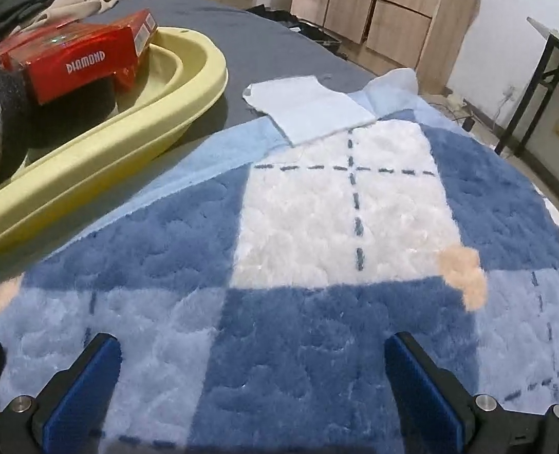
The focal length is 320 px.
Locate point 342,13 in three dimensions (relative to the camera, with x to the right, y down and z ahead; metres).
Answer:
(0.384, -1.205, 1.488)

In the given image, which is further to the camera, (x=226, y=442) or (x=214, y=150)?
(x=214, y=150)

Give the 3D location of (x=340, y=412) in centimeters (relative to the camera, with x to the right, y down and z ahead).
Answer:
(2.1, 6.0, 9.0)

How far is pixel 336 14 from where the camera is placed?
5.012 feet

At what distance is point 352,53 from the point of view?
1.58 meters

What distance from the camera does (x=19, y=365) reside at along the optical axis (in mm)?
81

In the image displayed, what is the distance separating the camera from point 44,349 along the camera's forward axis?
0.09 metres

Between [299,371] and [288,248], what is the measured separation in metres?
0.05

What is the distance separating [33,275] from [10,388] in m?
0.05

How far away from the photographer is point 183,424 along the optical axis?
0.08 metres

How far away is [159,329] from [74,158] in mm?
80

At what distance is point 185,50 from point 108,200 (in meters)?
0.13

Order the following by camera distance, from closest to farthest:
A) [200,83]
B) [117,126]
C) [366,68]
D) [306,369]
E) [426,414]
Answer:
1. [426,414]
2. [306,369]
3. [117,126]
4. [200,83]
5. [366,68]

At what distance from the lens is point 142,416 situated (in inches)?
3.22

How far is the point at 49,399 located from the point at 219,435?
0.169ft

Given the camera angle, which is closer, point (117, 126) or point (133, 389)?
point (133, 389)

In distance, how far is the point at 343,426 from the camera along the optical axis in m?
0.09

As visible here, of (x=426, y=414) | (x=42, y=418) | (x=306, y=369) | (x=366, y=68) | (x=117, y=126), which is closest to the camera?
(x=42, y=418)

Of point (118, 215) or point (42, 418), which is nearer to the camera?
point (42, 418)

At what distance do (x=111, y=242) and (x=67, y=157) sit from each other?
0.04 m

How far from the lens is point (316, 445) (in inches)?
3.22

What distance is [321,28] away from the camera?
166.4cm

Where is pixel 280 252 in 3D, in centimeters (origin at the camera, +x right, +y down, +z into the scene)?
(0.0, 1.0, 12.9)
